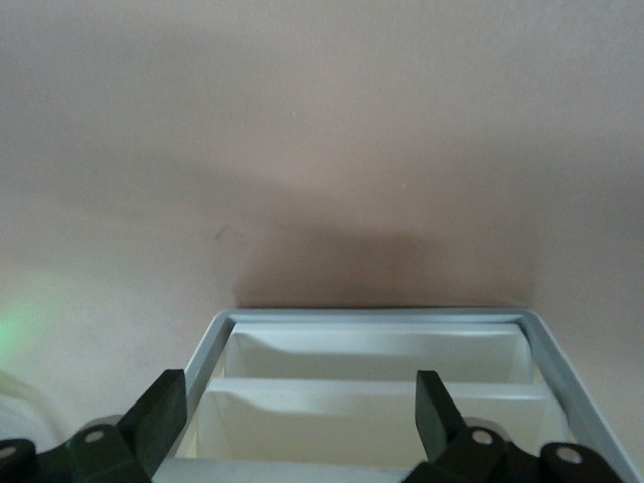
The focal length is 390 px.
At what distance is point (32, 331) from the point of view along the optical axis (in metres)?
0.429

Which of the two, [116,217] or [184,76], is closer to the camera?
[184,76]

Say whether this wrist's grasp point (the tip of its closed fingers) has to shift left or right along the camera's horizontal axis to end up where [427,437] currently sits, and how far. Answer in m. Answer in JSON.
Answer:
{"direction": "right", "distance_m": 0.046}

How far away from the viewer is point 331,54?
10.14 inches

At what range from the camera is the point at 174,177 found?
31.6 cm

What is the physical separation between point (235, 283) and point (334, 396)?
0.139 meters

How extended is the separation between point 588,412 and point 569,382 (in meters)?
0.024

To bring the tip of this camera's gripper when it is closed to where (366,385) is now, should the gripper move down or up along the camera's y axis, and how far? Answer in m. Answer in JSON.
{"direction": "down", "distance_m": 0.040}

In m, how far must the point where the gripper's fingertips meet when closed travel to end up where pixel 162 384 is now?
0.057

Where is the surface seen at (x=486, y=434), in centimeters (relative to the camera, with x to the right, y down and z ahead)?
(4.4, 5.1, 10.5)

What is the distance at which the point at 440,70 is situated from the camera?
25.4cm

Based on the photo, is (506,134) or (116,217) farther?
(116,217)

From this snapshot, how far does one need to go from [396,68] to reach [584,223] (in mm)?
182

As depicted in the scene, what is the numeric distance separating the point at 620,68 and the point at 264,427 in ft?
1.151

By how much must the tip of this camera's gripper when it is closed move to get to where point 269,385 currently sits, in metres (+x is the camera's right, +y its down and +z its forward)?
(-0.032, 0.044, 0.130)

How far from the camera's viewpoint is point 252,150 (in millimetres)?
296

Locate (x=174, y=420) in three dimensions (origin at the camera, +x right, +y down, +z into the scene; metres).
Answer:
(-0.054, 0.063, 0.140)

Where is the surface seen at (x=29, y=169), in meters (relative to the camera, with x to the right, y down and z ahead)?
(-0.252, -0.065, 0.329)

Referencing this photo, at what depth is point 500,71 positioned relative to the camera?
0.821 ft

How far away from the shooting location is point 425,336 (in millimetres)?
336

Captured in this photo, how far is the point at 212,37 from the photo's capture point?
0.858ft

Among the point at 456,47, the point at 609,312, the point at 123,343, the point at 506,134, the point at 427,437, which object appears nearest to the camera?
the point at 427,437

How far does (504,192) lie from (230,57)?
218 millimetres

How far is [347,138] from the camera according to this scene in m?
0.283

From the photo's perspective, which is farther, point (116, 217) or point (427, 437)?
point (116, 217)

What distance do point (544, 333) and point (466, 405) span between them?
0.093m

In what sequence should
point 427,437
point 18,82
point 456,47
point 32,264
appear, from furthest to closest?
point 32,264 → point 18,82 → point 456,47 → point 427,437
